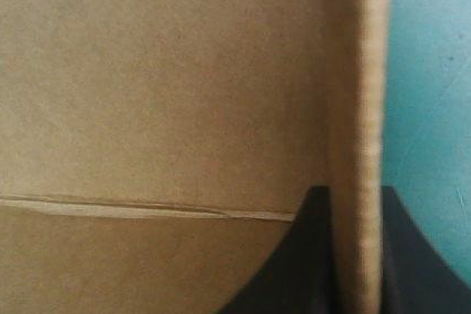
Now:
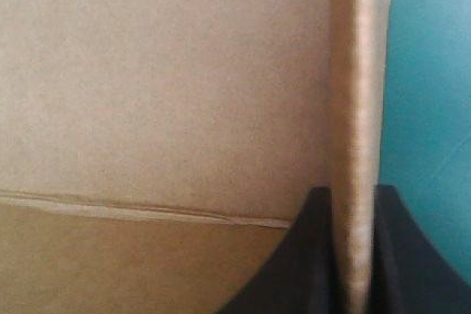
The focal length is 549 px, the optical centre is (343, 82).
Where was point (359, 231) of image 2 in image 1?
moved
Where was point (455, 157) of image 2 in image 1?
[433, 118]
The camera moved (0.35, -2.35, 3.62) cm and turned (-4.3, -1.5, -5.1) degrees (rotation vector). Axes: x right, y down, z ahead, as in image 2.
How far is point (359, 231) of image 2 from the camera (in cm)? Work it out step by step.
Same point in image 1: it moved, so can't triangulate
Estimated depth ≈ 9.5 cm
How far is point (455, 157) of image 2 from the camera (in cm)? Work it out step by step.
Same point in image 1: (433, 118)
Lens distortion: small
Corrected for the turn = (433, 118) rotated by (4.3, 1.5, 5.1) degrees = (446, 85)
Shift in y = 85 - 157 = -72 px
Pixels from centre = 85 - 82 = 3 px
Depth = (focal length × move down - pixels from centre × move ahead) / shift = (549 × (-2.35) - 3 × 3.62) / (-72) = (-1290.15 - 10.86) / (-72) = -1301.01 / (-72) = 18.1 cm
